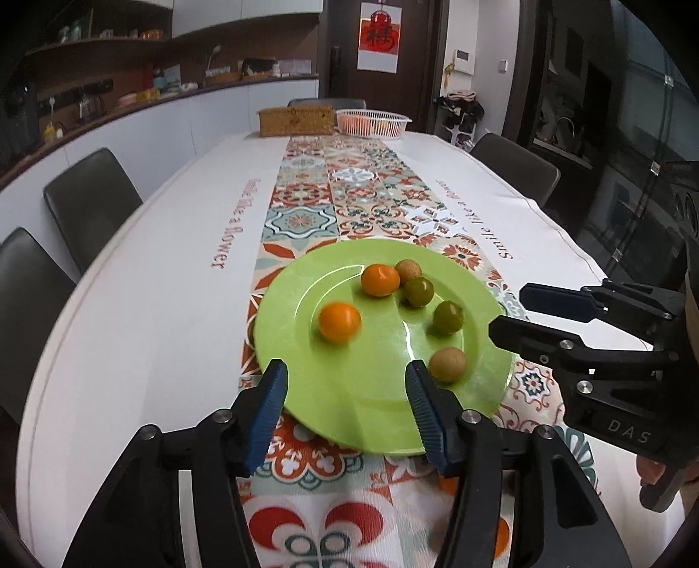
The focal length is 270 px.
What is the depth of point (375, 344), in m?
0.21
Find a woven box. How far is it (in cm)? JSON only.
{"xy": [282, 121], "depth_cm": 72.4}
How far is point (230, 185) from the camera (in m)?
0.45
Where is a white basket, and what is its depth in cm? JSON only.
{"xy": [353, 121], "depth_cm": 74.1}
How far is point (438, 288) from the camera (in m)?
0.26
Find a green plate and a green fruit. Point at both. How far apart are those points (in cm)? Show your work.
Green plate: at (345, 391), depth ≈ 17.9 cm
Green fruit: at (448, 322), depth ≈ 21.1 cm
Offset across the image ≈ 9.6 cm
Depth offset = 21.1 - 17.9 = 3.2 cm
Total distance = √(offset across the image² + depth offset²) = √(9.6² + 3.2²) = 10.1 cm
